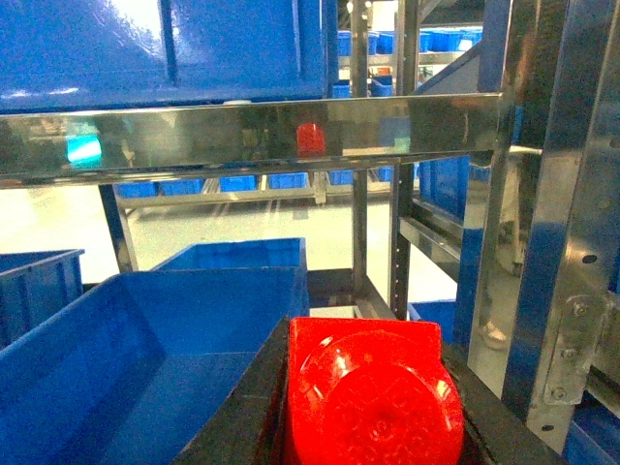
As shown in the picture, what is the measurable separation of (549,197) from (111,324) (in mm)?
630

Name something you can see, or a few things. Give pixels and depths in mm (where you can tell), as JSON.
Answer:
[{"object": "shelf", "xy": [252, 136]}, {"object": "red block", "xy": [373, 392], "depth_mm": 66}]

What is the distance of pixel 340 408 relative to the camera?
6.5 cm

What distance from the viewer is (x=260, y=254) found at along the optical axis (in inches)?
43.90

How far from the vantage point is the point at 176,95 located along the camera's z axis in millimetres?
306

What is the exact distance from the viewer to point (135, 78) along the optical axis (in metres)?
0.303

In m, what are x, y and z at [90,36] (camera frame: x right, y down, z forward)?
(-0.174, -0.158, 0.296)

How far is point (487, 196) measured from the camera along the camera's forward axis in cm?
29.6

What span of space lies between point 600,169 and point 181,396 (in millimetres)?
601

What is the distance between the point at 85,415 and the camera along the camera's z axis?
1.804 feet

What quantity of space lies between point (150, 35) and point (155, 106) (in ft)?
0.169

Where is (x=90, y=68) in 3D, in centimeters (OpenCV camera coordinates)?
(-17.7, -13.6, 30.1)

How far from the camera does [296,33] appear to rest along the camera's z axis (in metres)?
0.293

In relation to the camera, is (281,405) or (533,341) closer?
(281,405)

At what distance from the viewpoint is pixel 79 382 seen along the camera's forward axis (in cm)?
53.9

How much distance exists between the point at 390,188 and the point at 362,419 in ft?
3.216

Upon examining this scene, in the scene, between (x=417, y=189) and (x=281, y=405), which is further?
(x=417, y=189)

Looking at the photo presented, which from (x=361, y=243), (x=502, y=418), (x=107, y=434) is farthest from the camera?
(x=361, y=243)
